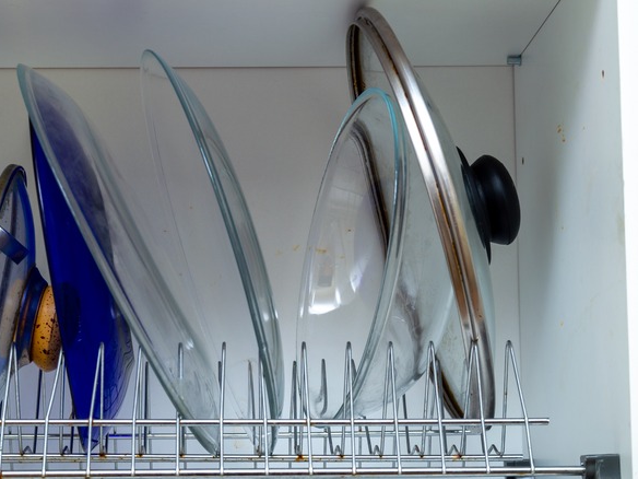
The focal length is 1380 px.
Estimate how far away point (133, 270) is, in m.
0.824
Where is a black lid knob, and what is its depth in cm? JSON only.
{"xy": [492, 200], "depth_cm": 88.2}
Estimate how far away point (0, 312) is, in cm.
88.1
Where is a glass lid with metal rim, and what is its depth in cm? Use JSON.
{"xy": [452, 211], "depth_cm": 77.6}
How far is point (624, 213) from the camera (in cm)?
77.7
